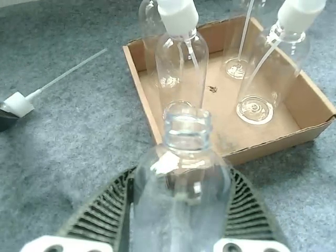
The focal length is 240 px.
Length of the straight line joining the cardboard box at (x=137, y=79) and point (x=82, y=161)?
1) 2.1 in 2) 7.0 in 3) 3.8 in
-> 3
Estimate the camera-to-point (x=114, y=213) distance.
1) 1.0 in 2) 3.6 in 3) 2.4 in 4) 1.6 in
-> 2
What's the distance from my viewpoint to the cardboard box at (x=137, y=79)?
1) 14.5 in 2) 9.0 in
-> 2
